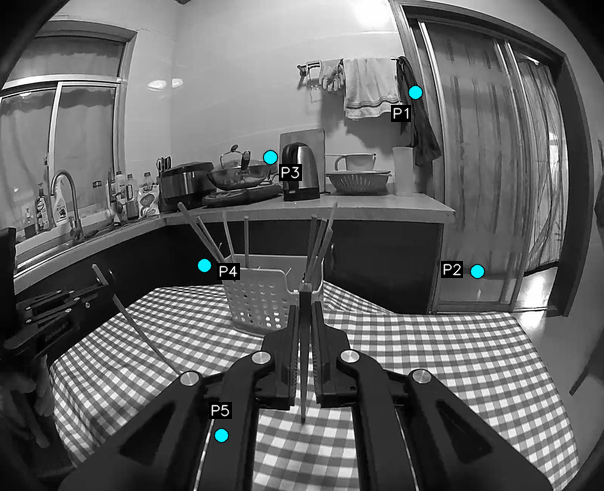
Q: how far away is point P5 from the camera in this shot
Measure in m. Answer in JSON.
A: {"answer_m": 0.039}
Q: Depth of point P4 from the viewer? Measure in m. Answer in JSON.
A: {"answer_m": 0.939}
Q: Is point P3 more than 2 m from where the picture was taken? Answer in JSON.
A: {"answer": false}
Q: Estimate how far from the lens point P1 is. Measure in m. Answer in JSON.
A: {"answer_m": 0.818}
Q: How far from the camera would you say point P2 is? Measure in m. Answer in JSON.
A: {"answer_m": 1.307}
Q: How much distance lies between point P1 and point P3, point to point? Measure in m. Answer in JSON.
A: {"answer_m": 0.889}
